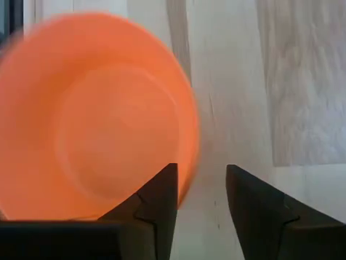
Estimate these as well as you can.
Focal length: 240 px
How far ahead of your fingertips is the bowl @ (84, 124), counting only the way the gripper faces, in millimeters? 50 millimeters
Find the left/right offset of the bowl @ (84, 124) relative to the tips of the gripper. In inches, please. 2.9 inches to the left
